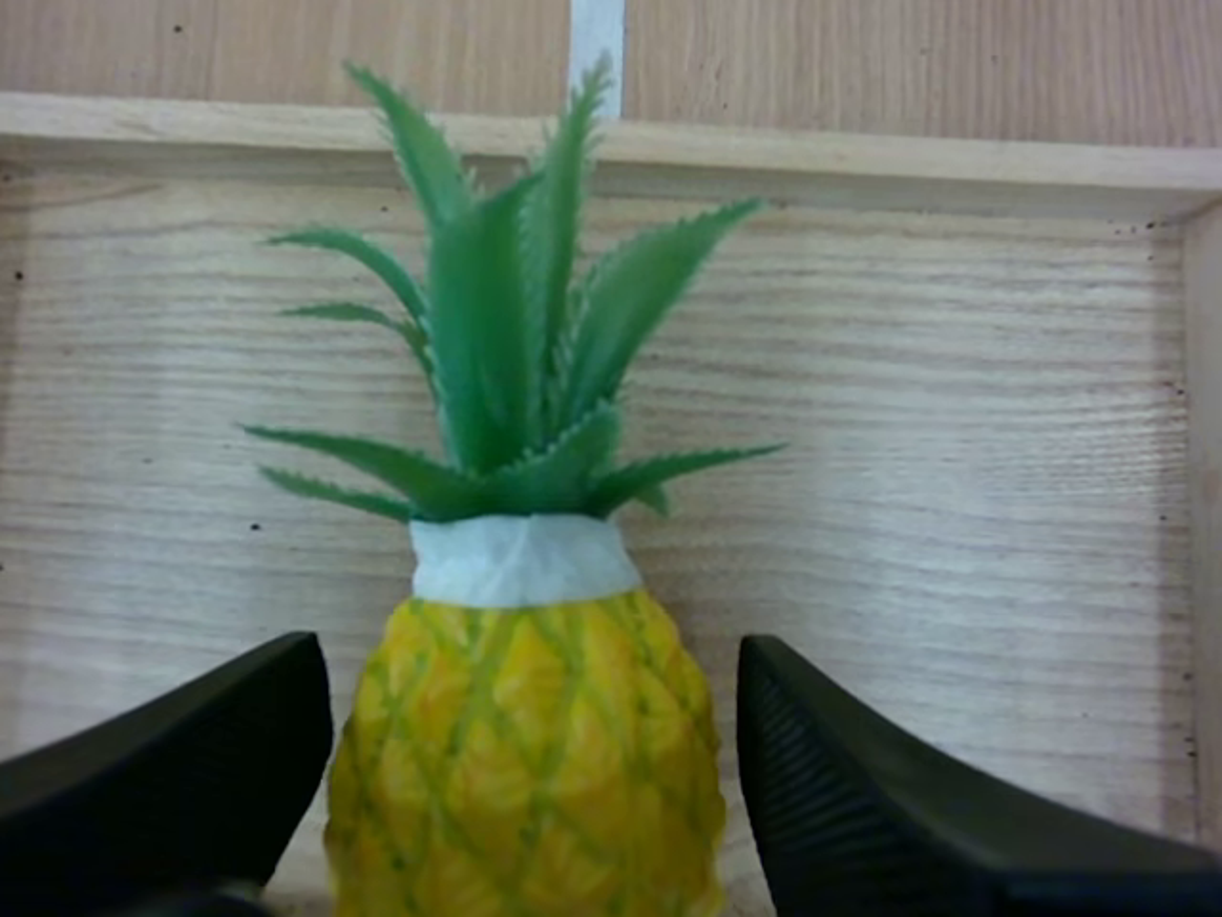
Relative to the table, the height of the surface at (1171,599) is 0.000m.
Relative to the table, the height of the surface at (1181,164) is 0.022m.
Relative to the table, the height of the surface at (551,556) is 0.053m.
